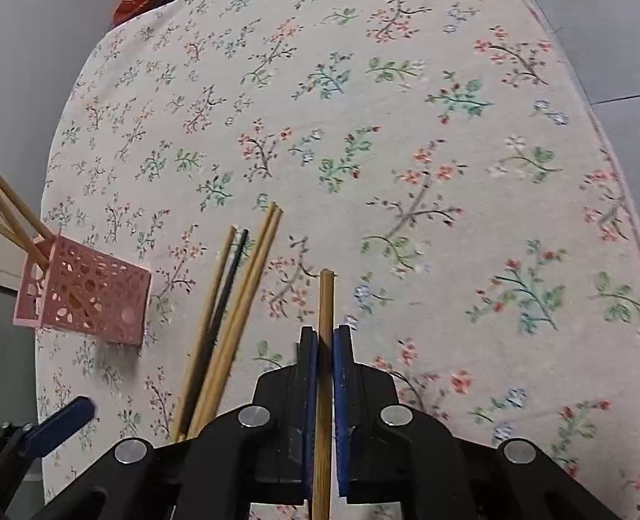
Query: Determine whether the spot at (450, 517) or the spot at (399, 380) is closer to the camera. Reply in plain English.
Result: The spot at (450, 517), I think.
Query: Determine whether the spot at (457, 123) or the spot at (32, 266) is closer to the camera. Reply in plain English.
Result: The spot at (457, 123), I think.
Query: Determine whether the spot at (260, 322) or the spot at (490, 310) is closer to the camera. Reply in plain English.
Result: The spot at (490, 310), I think.
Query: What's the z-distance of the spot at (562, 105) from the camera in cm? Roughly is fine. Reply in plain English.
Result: About 19 centimeters.
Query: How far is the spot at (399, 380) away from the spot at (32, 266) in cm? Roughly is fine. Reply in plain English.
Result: It's about 32 centimeters.
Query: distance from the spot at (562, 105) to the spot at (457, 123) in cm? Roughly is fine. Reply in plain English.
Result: I get 7 centimeters.
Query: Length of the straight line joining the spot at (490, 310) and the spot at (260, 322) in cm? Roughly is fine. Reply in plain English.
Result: ~14 centimeters
